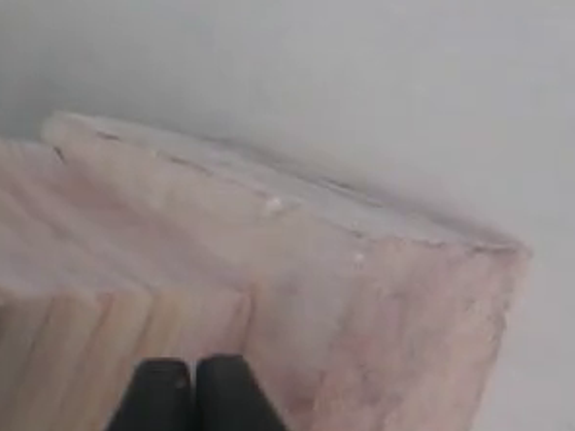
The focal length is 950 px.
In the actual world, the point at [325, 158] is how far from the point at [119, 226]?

9.5 centimetres

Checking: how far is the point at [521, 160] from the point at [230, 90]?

8.5 centimetres

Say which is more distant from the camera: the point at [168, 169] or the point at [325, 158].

The point at [325, 158]

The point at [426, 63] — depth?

24.0 centimetres

